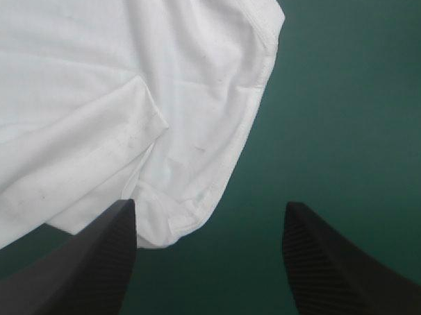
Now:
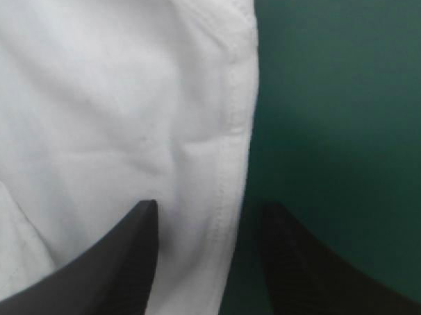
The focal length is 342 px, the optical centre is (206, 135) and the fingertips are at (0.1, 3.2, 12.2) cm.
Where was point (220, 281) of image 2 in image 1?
[232, 160]
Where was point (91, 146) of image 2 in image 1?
[193, 79]
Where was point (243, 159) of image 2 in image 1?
[259, 100]
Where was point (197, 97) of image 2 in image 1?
[249, 66]
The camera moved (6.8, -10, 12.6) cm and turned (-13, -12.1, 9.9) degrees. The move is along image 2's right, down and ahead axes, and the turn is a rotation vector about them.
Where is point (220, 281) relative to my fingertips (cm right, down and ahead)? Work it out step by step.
Same point in image 1: (232, 160)
Lens distortion: small
With the camera's turn undone = (232, 160) rotated by (13, 12.1, -9.9) degrees = (305, 70)
Shift in y = 70 - 281 = -211 px
Pixels from centre = 70 - 135 = -65 px
Depth = (focal length * move down - pixels from centre * move ahead) / shift = (342 * (-10) - (-65) * 12.6) / (-211) = (-3420 - (-819)) / (-211) = -2601 / (-211) = 12.3 cm
Right of the camera = (x - centre x) * depth / focal length = (220 - 206) * 12.3 / 342 = 0.5 cm
Down from the camera = (y - centre y) * depth / focal length = (281 - 135) * 12.3 / 342 = 5.3 cm
From the fingertips = (right, down, depth) - fingertips = (0.5, 5.3, 12.3) - (0.1, 3.2, 12.2) = (0.4, 2.1, 0.1) cm
Would the fingertips close on that exact spot? no
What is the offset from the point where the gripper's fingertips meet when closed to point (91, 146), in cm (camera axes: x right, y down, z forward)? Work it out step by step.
Same point in image 1: (193, 79)
Lens distortion: small
With the camera's turn undone = (193, 79) rotated by (13, 12.1, -9.9) degrees = (250, -9)
Shift in x = 250 - 91 = 159 px
Pixels from centre = 250 - 206 = 44 px
Depth = (focal length * move right - pixels from centre * move ahead) / shift = (342 * 6.8 - 44 * 12.6) / 159 = (2325.6 - 554.4) / 159 = 1771.2 / 159 = 11.1 cm
Right of the camera = (x - centre x) * depth / focal length = (91 - 206) * 11.1 / 342 = -3.7 cm
Down from the camera = (y - centre y) * depth / focal length = (146 - 135) * 11.1 / 342 = 0.4 cm
From the fingertips = (right, down, depth) - fingertips = (-3.7, 0.4, 11.1) - (0.1, 3.2, 12.2) = (-3.8, -2.8, -1.1) cm
Would the fingertips close on that exact spot? no
